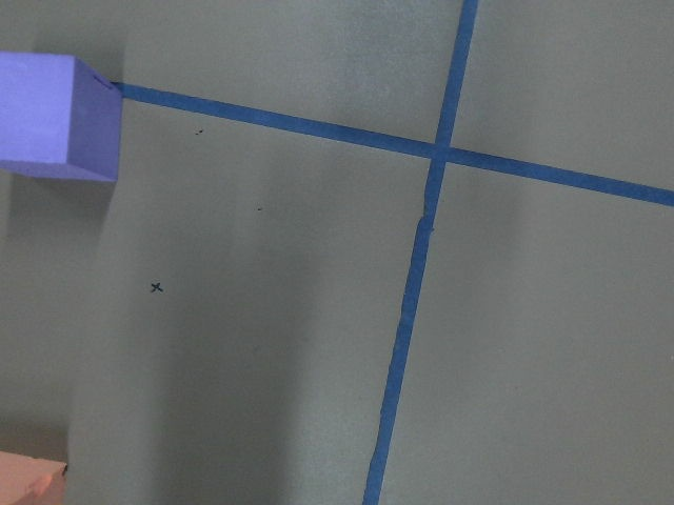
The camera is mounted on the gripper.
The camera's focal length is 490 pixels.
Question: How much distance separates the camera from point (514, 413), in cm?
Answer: around 32.1 cm

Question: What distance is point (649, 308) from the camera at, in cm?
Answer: around 32.3 cm

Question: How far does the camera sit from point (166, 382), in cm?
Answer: around 32.0 cm

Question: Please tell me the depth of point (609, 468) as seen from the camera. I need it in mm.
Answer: around 321 mm

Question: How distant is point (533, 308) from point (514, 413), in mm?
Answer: around 71 mm

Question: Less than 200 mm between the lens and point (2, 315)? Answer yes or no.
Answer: no

